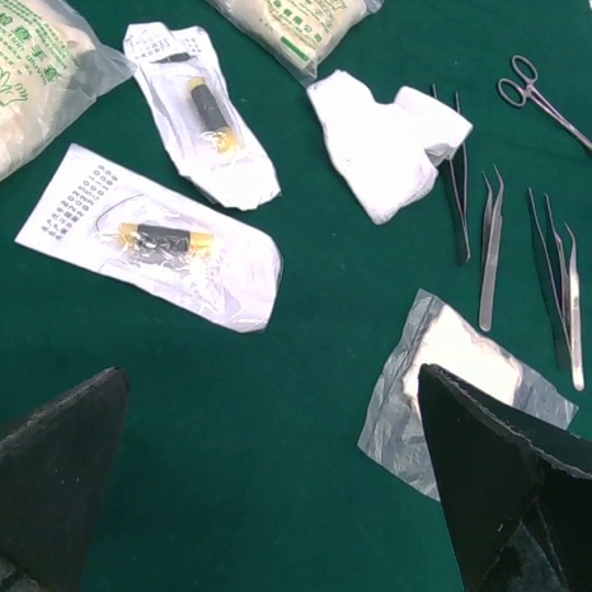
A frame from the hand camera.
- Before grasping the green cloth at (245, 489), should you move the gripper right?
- No.
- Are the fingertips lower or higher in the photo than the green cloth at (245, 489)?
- Higher.
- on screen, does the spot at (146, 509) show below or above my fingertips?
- Below.
